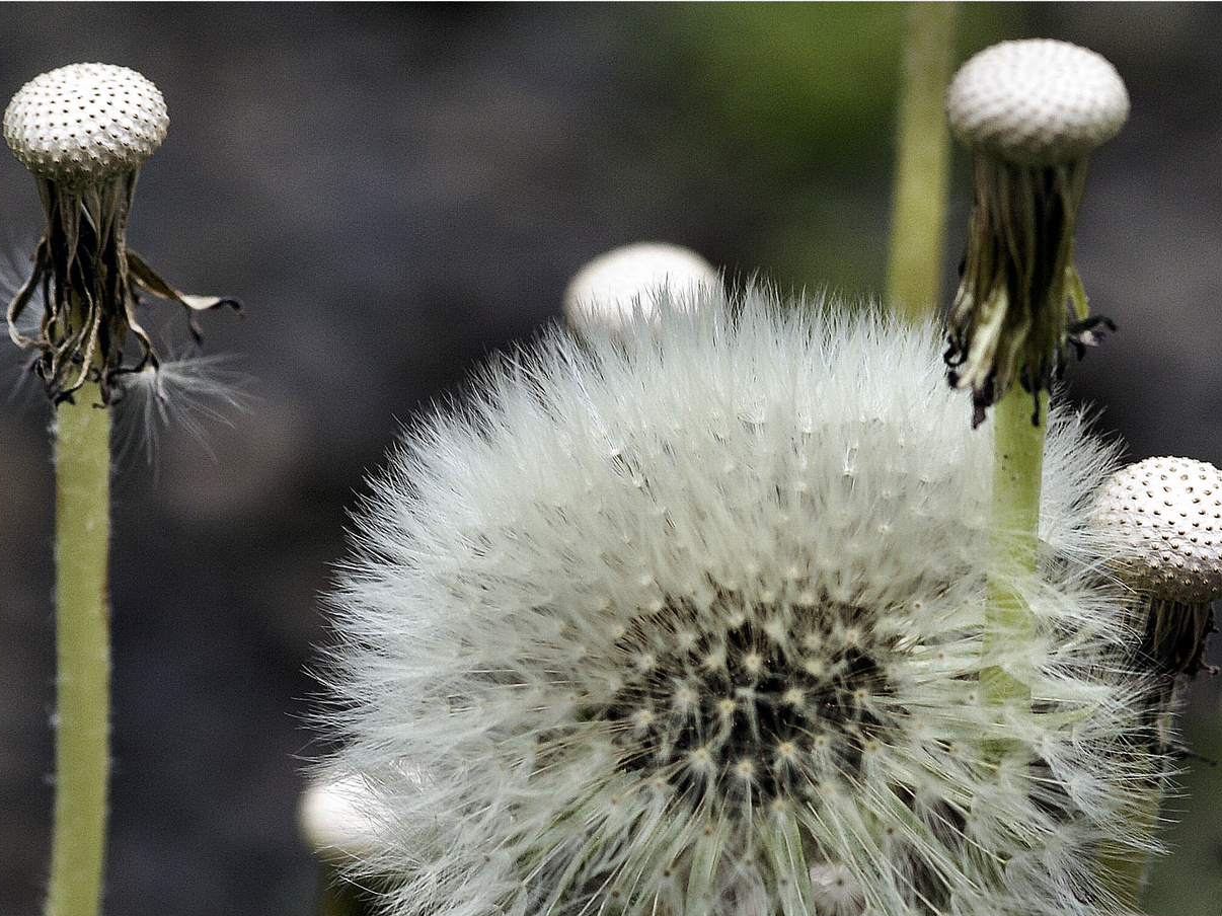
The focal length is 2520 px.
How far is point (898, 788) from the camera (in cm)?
16.4
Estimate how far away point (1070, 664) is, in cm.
16.3
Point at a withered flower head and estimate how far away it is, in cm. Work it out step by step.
Pixel: (1025, 210)
Opposite edges: (978, 422), (1044, 40)
Size in pixels = √((1044 - 978)² + (422 - 40)²) = 388 px
Actual size ≈ 2.2 cm
Depth = focal length × actual size / size in pixels = 2520 × 2.2 / 388 = 14.3 cm
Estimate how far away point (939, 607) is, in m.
0.164
